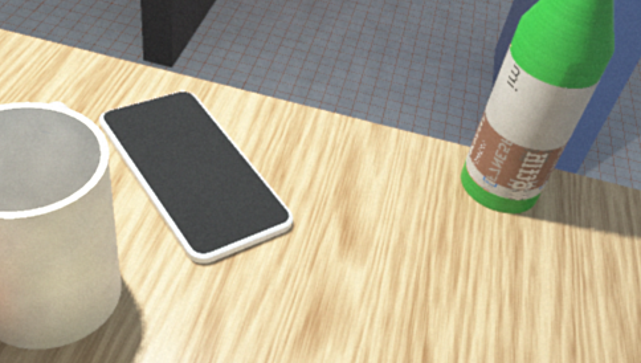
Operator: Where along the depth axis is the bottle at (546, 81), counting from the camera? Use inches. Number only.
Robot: 17.2
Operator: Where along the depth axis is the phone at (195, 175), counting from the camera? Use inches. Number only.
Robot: 19.2
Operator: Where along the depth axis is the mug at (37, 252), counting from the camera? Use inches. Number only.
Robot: 13.1
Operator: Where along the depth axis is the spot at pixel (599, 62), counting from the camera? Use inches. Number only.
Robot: 16.9
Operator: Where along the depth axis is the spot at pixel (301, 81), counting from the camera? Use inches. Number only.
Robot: 72.1
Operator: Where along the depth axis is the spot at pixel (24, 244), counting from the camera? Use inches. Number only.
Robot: 12.9
